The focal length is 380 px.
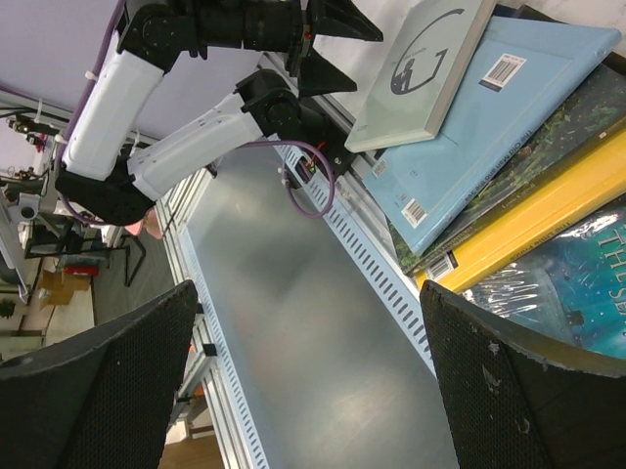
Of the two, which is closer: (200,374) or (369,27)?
(369,27)

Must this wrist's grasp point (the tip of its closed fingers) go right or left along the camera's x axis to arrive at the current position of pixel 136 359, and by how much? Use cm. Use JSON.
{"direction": "left", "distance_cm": 4.3}

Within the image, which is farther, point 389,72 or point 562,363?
point 389,72

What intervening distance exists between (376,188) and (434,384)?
0.748 ft

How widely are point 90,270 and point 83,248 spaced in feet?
2.451

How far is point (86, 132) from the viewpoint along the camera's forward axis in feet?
1.476

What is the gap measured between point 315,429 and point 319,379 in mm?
70

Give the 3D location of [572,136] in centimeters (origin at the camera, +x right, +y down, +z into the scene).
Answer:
(19.0, -7.2, 27.5)

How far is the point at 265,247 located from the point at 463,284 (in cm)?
43.9

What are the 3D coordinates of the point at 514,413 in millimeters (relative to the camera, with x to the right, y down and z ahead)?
(43, 38, 80)

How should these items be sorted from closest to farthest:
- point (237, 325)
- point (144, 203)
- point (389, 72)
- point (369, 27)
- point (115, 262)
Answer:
point (369, 27) < point (389, 72) < point (144, 203) < point (237, 325) < point (115, 262)

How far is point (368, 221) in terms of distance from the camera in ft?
1.738

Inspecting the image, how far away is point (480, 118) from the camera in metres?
0.334

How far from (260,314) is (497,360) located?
2.050 feet

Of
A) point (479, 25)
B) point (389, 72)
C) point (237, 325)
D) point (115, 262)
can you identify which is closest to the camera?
point (479, 25)

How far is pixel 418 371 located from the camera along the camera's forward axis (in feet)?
1.439

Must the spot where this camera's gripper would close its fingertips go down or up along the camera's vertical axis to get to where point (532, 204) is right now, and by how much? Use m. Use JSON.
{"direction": "up", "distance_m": 0.045}

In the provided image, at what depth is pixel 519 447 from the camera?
0.078m

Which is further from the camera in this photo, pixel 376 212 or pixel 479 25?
pixel 376 212

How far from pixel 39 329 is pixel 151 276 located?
2.970 meters

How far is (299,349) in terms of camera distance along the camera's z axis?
0.596m

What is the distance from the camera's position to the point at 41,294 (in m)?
5.118

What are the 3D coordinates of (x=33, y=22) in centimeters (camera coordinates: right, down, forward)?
(-45.9, -35.1, 62.5)

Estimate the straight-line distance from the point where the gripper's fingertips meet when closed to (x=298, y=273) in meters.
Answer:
0.478

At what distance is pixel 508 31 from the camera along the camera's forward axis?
0.345m

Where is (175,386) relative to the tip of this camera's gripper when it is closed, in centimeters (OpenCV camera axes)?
(-4.3, 2.9, -2.3)

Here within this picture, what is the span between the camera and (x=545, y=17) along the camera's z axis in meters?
0.348
